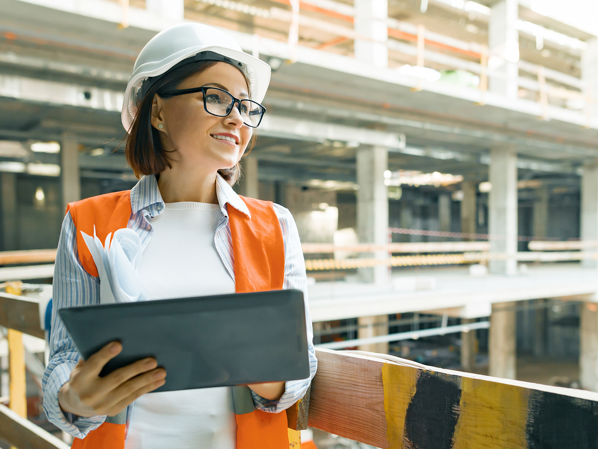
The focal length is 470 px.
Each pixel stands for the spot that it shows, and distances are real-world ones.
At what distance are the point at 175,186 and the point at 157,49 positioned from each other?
14.4 inches

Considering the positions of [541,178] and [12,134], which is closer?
[12,134]

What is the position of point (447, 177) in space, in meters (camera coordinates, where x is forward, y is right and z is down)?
(22.27, 7.19, -2.27)

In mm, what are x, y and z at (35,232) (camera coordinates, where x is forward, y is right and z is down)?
(18492, -9700, 297)

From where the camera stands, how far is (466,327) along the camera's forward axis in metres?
9.95

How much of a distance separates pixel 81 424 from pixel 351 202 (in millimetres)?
24264

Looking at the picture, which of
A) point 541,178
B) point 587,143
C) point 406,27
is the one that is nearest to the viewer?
point 406,27

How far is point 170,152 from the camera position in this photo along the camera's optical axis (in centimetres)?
135

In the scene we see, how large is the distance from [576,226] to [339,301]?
2627cm

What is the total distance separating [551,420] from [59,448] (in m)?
2.18

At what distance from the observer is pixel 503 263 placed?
14.5 m

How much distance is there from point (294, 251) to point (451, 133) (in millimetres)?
13201

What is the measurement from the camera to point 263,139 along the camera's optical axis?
13.1 m

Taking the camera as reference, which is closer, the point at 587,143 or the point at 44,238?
the point at 587,143

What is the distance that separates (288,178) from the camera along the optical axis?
746 inches

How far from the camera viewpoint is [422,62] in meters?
9.55

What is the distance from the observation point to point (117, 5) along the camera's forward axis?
6.58 m

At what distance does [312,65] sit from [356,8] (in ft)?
11.4

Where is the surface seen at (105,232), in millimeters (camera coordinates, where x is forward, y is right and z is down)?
(1213, -474, 19)

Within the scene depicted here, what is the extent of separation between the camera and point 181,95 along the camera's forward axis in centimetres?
128

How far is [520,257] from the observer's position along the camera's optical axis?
1298cm

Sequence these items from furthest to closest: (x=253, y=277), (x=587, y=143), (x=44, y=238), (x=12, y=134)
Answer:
1. (x=44, y=238)
2. (x=587, y=143)
3. (x=12, y=134)
4. (x=253, y=277)

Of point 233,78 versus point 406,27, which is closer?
point 233,78
